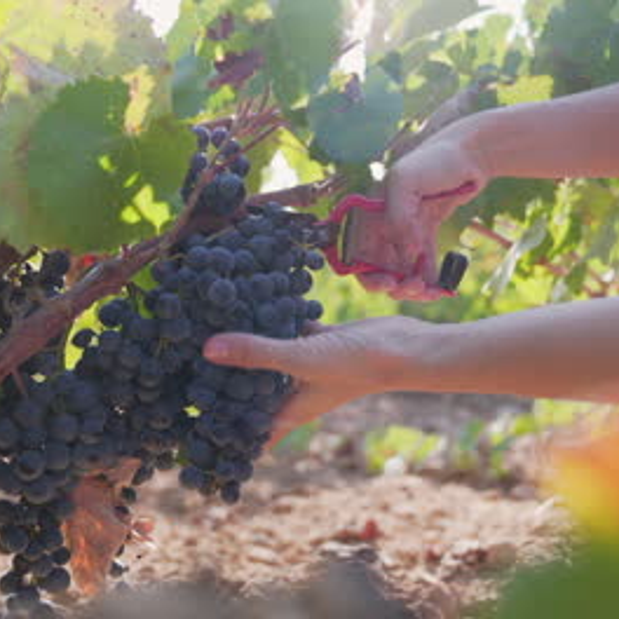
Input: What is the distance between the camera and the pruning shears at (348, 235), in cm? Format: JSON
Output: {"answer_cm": 93.4}
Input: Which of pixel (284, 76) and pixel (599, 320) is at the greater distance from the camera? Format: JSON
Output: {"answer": "pixel (284, 76)"}
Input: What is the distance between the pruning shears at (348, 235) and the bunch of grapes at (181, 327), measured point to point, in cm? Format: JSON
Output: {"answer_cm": 14.1}
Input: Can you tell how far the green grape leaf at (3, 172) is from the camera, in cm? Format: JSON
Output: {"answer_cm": 86.1}
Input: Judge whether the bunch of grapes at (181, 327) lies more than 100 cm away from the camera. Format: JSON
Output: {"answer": false}
